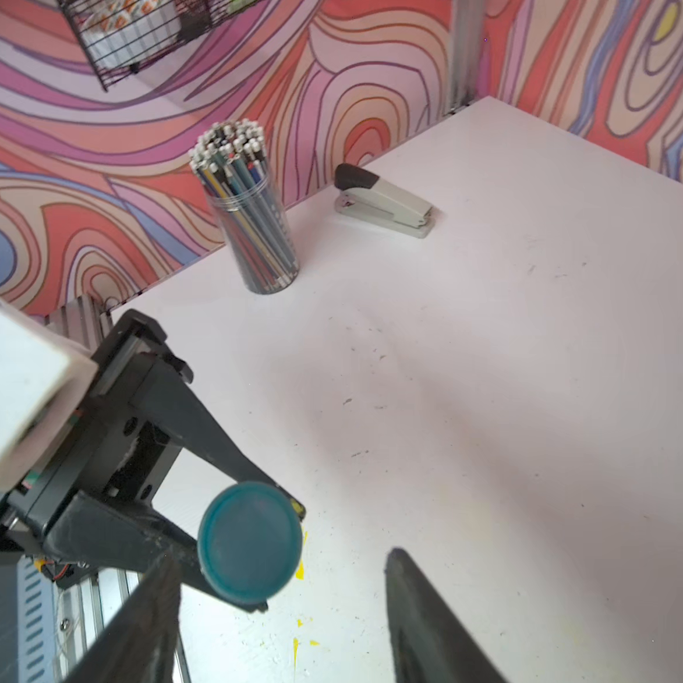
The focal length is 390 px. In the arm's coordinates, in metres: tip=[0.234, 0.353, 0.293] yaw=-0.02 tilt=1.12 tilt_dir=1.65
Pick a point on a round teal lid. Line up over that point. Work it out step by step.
Round teal lid: pixel (251, 542)
Going straight down, the gripper lands at: (361, 638)
Offset right in the picture ≈ -0.017 m
Offset up in the picture ≈ 0.012 m
Picture right, in the arm's axes = (cos(yaw), sin(yaw)) = (cos(-0.02), sin(-0.02)) = (1.000, -0.020)
Picture up, in the arm's axes = (-sin(yaw), cos(yaw)) = (0.020, 1.000)
Move = offset right × picture right + offset up × picture up = -0.017 × (1.000, -0.020) + 0.012 × (0.020, 1.000) = (-0.017, 0.012) m
Goal = tip + move = (0.234, 0.353) + (-0.017, 0.012) = (0.217, 0.365) m
Length of the move = √((-0.017)² + 0.012²) = 0.021 m
Lined up to begin with (within 0.02 m)? 0.021 ≥ 0.02, so no
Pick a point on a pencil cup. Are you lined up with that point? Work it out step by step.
Pencil cup: pixel (251, 214)
Going straight down, the gripper lands at: (361, 638)
Offset right in the picture ≈ -0.076 m
Offset up in the picture ≈ 0.369 m
Picture right, in the arm's axes = (cos(yaw), sin(yaw)) = (cos(-0.02), sin(-0.02)) = (1.000, -0.020)
Picture up, in the arm's axes = (-sin(yaw), cos(yaw)) = (0.020, 1.000)
Move = offset right × picture right + offset up × picture up = -0.076 × (1.000, -0.020) + 0.369 × (0.020, 1.000) = (-0.069, 0.371) m
Goal = tip + move = (0.234, 0.353) + (-0.069, 0.371) = (0.165, 0.724) m
Length of the move = √((-0.069)² + 0.371²) = 0.377 m
Lined up (within 0.02 m)? 0.377 ≥ 0.02, so no
